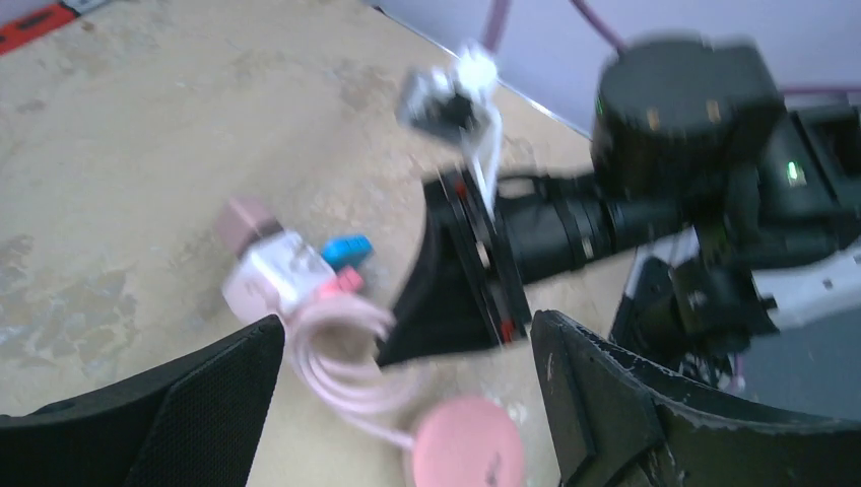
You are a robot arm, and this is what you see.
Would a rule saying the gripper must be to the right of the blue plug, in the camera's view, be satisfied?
yes
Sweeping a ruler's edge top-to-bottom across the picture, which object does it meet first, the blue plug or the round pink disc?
the blue plug
